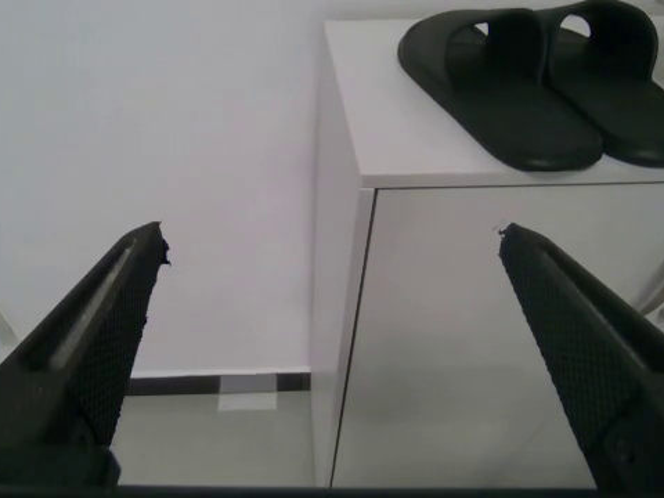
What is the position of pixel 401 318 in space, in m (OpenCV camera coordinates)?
(0.044, 0.045, 0.296)

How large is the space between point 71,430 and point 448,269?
0.224 meters

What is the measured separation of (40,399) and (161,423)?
77.4 centimetres

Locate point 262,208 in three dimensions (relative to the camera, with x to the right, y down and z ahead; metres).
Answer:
(-0.082, -0.047, 0.521)

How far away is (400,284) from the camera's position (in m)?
0.270

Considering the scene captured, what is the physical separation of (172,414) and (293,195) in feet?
1.598

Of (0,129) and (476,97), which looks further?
(0,129)

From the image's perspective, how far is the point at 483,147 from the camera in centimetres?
23.6

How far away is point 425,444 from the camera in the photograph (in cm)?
46.1

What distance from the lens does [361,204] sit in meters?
0.223

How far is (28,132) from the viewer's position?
16.69 inches

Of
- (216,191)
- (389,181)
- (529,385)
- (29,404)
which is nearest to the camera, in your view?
(29,404)

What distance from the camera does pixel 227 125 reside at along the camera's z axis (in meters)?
0.446

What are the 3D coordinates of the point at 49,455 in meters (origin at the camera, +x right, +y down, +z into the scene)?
(-0.041, 0.030, 0.061)

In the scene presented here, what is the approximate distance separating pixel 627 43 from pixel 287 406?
69.5 cm

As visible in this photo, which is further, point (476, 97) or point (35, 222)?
point (35, 222)

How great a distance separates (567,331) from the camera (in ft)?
0.333

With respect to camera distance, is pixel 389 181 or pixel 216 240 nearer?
pixel 389 181

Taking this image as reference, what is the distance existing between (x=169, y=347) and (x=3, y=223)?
0.301 m

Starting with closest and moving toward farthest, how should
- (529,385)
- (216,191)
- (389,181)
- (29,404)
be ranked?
(29,404) → (389,181) → (529,385) → (216,191)

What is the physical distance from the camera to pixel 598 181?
9.29 inches

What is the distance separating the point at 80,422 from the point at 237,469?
728mm

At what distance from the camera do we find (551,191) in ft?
0.772
